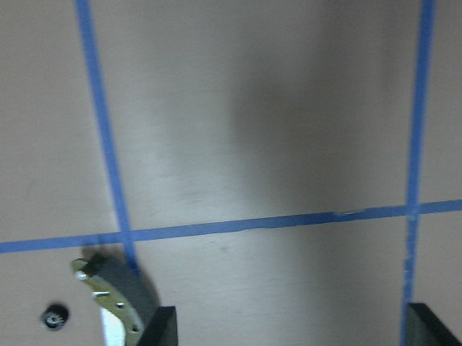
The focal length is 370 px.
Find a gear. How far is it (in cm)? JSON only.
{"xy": [53, 316], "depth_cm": 32.2}
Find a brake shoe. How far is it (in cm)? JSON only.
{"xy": [113, 286], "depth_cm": 29.1}
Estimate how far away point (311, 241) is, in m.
0.31
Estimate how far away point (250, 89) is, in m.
0.27
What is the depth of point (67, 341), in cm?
33.8
